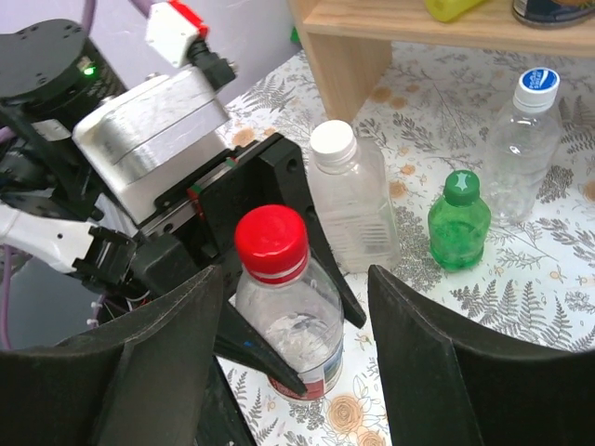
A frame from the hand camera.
If a wipe transition reveals the image starting from the right edge, is the gripper revealed after or before the small green bottle located at <459, 218>?
After.
Which side of the frame should the arm head for if it wants to avoid the small green bottle located at <459, 218>: right or left?
Left.
Which way should the camera pan to push the green cap located at <461, 186> further from the centre of the view, right or left?
Left.
